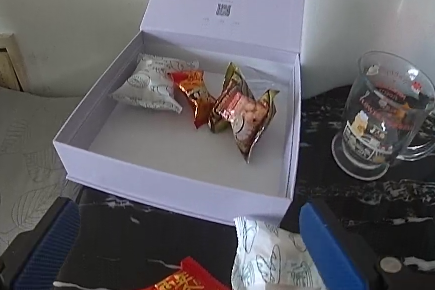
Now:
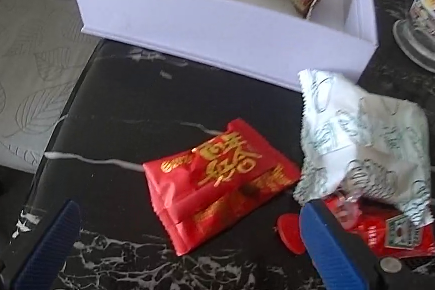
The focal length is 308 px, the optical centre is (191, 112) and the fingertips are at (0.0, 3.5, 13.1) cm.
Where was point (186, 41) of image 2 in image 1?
[148, 195]
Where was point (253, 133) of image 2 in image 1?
[198, 268]
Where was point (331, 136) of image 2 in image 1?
[250, 274]
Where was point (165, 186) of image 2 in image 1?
out of view
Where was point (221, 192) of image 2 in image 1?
out of view
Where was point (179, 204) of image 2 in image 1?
out of view
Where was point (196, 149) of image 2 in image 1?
[157, 285]
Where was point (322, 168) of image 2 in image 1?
out of view
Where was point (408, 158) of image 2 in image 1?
[312, 284]
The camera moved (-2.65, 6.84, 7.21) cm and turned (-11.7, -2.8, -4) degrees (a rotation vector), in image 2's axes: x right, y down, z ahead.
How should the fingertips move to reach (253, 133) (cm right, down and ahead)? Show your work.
Match in image 1: (198, 268)
Lens distortion: too large to triangulate
Estimated depth ≈ 18.3 cm
Right of the camera = (x − centre x) × depth / focal length = (253 − 191) × 18.3 / 308 = 3.7 cm
Down from the camera = (y − centre y) × depth / focal length = (133 − 112) × 18.3 / 308 = 1.2 cm
From the fingertips = (right, down, depth) − fingertips = (3.7, 1.2, 18.3) − (0.0, 3.5, 13.1) = (3.7, -2.3, 5.2) cm
Would the fingertips close on that exact spot? no
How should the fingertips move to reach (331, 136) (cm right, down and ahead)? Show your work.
Match in image 1: (250, 274)
Lens distortion: noticeable, but triangulation still works here
Without the rotation = (250, 274) rotated by (11.7, 2.8, 4) degrees = (252, 206)
Parallax in x = 252 − 331 = -79 px
Pixels from centre = 252 − 191 = 61 px
Depth = (focal length × move right − pixels from centre × move ahead) / parallax = (308 × (-2.65) − 61 × 7.21) / (-79) = (-816.2 − 439.81) / (-79) = -1256.01 / (-79) = 15.9 cm
Right of the camera ≈ 7.8 cm
Down from the camera ≈ 1.4 cm
From the fingertips = (right, down, depth) − fingertips = (7.8, 1.4, 15.9) − (0.0, 3.5, 13.1) = (7.8, -2.1, 2.8) cm
Would the fingertips close on that exact spot? no
